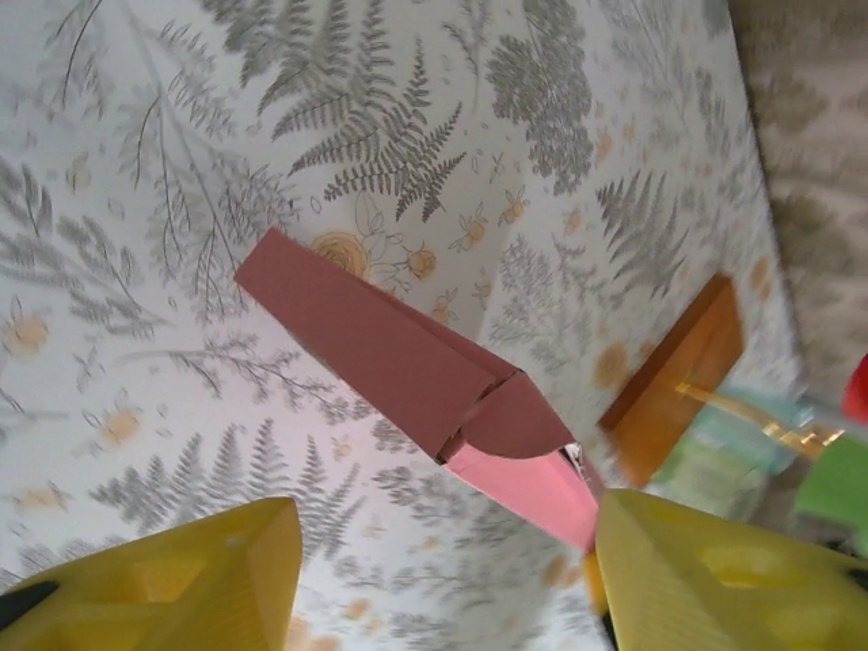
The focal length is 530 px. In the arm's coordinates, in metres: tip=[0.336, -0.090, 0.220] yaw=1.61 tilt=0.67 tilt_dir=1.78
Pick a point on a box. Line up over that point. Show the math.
Box: pixel (393, 353)
Spot straight below the gripper: (176, 288)
Offset right in the picture ≈ 0.032 m
Offset up in the picture ≈ 0.002 m
Picture right, in the arm's axes = (cos(yaw), sin(yaw)) = (cos(1.61), sin(1.61)) = (-0.039, 0.999)
Picture up, in the arm's axes = (-sin(yaw), cos(yaw)) = (-0.999, -0.039)
Move = offset right × picture right + offset up × picture up = 0.032 × (-0.039, 0.999) + 0.002 × (-0.999, -0.039) = (-0.003, 0.032) m
Target = tip + move = (0.336, -0.090) + (-0.003, 0.032) = (0.333, -0.058) m
Distance to move = √((-0.003)² + 0.032²) = 0.032 m
Lined up to begin with (within 0.02 m)? 0.032 ≥ 0.02, so no
